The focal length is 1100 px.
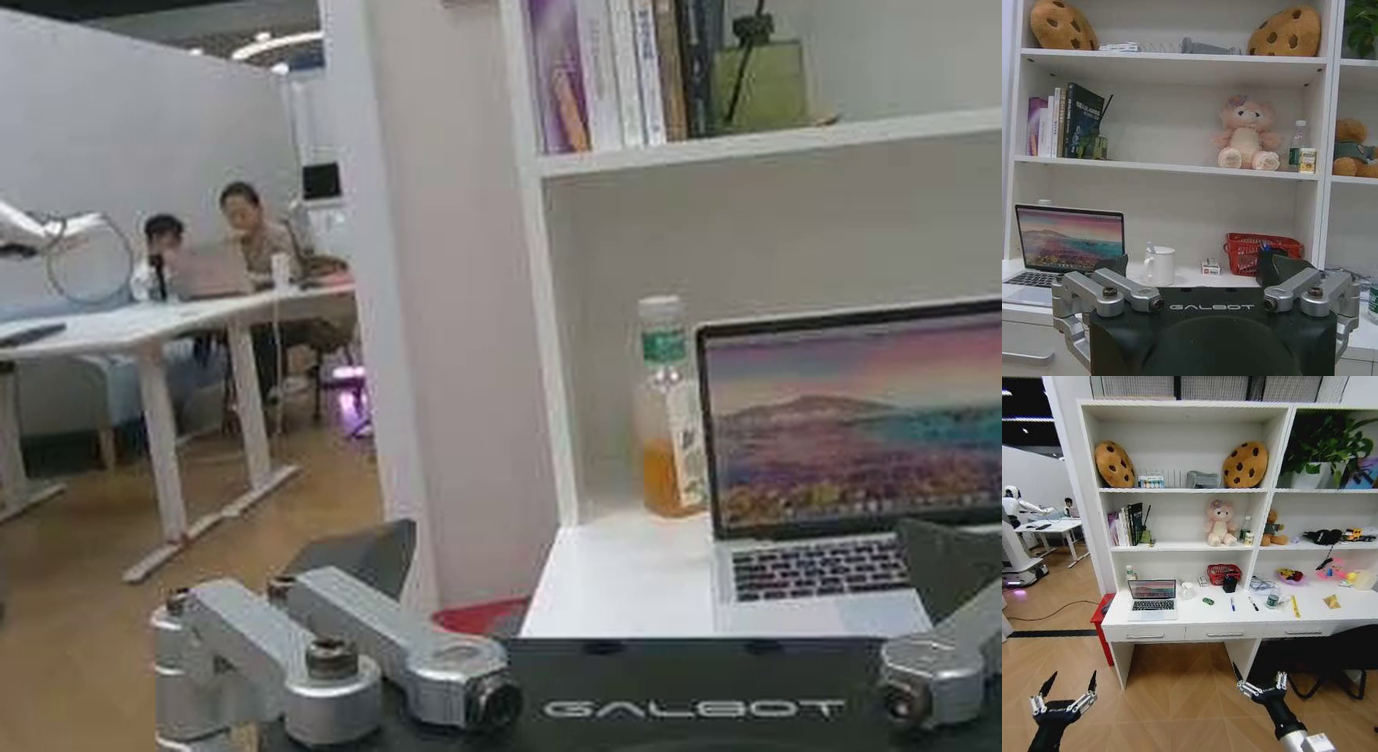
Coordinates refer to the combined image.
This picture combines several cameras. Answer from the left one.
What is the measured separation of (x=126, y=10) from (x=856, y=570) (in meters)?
7.084

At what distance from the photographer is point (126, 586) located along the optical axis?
133.99 inches

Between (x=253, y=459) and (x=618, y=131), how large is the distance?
344.7cm

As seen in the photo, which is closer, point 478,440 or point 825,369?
point 825,369

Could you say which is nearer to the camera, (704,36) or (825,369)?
(825,369)

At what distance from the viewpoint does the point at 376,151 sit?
1241mm

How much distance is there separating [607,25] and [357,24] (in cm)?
35.0

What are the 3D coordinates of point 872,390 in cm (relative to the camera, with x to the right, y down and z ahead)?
(28.3, 1.1, 81.3)

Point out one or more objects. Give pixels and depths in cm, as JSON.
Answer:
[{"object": "laptop", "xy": [906, 445], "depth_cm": 83.5}]

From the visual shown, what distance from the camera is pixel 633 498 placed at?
3.610 feet

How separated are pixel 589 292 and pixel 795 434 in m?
0.430

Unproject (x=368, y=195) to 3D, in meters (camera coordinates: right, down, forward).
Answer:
(-0.150, -0.206, 1.250)

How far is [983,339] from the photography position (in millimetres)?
782

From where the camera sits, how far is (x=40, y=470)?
500.8cm

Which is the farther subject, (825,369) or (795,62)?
(795,62)

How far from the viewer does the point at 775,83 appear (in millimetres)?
1032

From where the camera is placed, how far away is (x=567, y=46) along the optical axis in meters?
1.006

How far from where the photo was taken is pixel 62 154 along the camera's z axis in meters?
5.685
